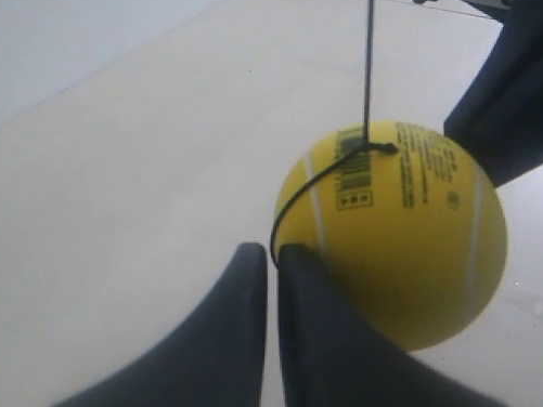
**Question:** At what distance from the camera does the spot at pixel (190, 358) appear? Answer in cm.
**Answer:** 7

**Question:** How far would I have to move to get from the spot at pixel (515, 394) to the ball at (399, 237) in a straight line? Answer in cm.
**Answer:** 27

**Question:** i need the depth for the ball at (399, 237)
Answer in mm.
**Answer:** 121

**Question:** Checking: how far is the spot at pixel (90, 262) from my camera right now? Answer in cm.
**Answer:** 45

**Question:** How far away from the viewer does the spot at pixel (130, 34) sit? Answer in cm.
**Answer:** 71

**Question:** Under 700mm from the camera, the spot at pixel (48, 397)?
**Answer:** yep

